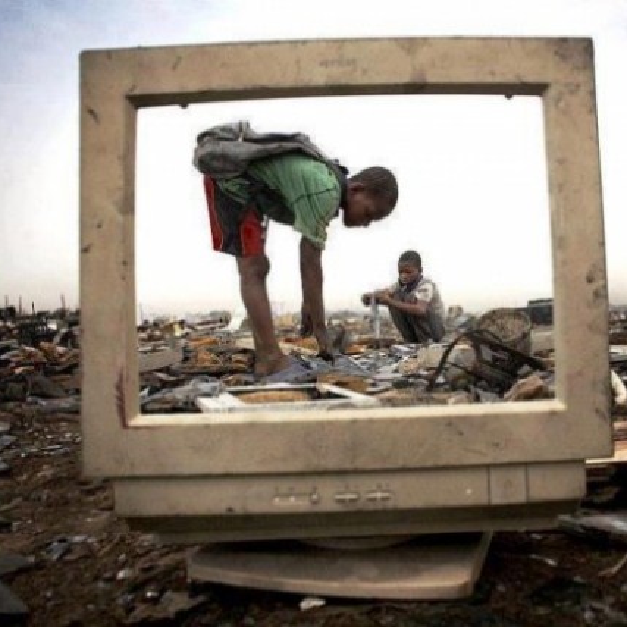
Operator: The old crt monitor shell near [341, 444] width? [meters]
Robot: 0.419m.
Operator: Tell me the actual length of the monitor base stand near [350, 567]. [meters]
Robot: 0.238m.
